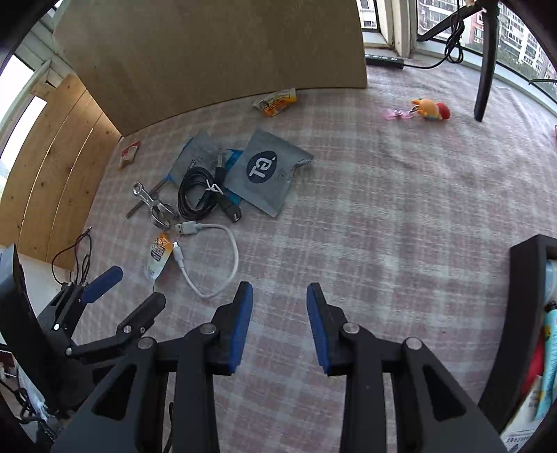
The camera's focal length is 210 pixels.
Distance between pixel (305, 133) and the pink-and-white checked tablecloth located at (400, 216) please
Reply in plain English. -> roughly 128mm
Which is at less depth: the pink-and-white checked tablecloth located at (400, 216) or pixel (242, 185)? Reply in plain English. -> The pink-and-white checked tablecloth located at (400, 216) is closer to the camera.
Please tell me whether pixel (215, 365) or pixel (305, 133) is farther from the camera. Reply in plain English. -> Pixel (305, 133), it's more distant.
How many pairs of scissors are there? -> There is one pair of scissors.
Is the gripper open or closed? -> It is open.
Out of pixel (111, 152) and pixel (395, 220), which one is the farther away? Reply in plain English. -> Pixel (111, 152) is further.
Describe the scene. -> A table covered with a checked cloth is seen from above, with black and blue gripper fingers reaching in from the bottom. Scissors, a coiled black cable, a short white cable, grey packets and small wrapped items lie on the left side. A large brown panel stands at the top left, and part of a black container holding assorted items shows at the right edge.
